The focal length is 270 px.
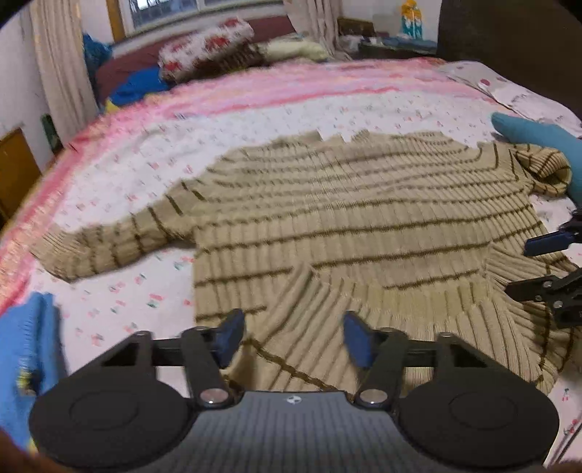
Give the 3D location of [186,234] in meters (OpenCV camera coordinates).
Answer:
(-0.095, -0.015, 0.227)

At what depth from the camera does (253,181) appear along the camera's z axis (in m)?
0.30

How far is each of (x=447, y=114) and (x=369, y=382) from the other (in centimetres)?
65.0

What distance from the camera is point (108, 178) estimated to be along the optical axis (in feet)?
1.28

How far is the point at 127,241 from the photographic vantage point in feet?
0.76

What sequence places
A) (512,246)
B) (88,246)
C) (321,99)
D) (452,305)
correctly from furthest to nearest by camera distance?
(321,99)
(88,246)
(512,246)
(452,305)

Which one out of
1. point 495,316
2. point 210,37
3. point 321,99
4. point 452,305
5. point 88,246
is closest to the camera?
point 495,316

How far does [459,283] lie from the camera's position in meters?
0.20

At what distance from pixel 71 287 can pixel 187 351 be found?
26.3 cm

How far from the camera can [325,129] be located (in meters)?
0.43

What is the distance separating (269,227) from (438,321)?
0.15 meters

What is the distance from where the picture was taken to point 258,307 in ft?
0.63

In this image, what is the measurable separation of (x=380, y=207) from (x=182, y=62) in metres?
1.61

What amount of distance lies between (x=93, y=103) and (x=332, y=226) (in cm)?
231.3

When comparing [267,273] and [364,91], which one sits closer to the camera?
[267,273]

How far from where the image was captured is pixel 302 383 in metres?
0.14

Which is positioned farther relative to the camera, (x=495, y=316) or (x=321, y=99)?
(x=321, y=99)

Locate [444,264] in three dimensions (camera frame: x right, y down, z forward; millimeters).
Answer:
(130, 11, 207)

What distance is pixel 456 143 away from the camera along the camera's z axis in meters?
0.35

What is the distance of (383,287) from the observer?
199 mm

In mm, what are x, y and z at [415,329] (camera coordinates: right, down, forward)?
(82, 52, 164)

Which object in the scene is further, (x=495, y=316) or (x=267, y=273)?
(x=267, y=273)

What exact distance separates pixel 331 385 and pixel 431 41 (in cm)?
197.6
